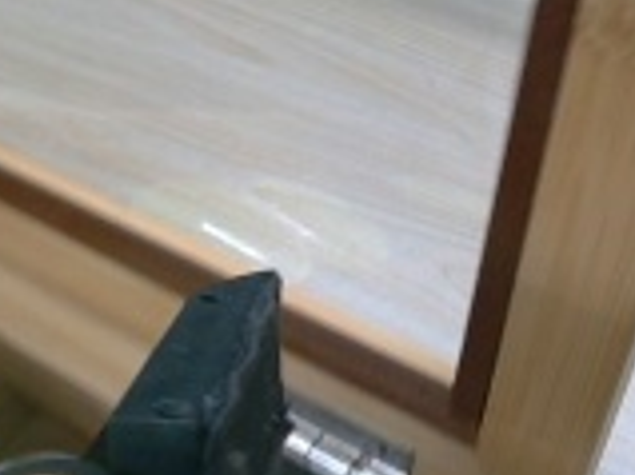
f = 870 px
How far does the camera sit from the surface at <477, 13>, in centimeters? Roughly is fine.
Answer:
The camera is 34 cm from the surface at <477, 13>.
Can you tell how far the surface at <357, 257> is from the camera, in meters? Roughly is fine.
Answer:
Close to 0.28 m.
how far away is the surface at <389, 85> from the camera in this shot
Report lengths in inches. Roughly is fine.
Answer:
13 in.
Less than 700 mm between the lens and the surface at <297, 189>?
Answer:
Yep
